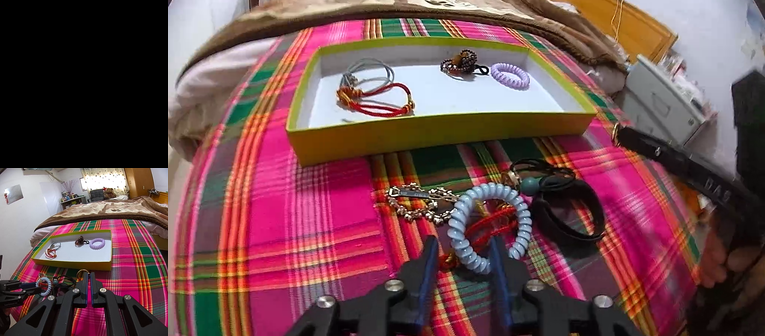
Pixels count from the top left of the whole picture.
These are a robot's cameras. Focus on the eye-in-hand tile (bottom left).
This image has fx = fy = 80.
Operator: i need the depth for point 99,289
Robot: Depth: 8.0 cm.
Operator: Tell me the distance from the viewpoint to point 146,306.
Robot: 8.8 cm or so.
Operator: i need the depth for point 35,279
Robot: The camera is 21.6 cm from point 35,279.
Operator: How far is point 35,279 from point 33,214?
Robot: Around 171.3 cm.
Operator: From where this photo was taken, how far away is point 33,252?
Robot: I'd say 35.5 cm.
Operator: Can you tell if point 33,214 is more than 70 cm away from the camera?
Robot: Yes.
